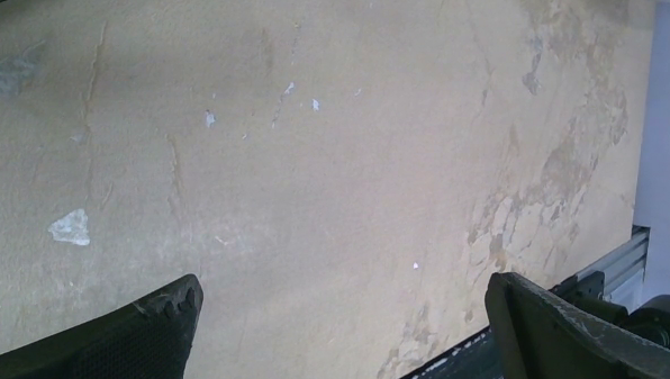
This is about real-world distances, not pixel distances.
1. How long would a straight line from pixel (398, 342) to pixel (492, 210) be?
~6.3 inches
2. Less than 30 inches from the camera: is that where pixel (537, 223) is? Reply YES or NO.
YES
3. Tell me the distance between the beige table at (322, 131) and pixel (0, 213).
~6.8 inches
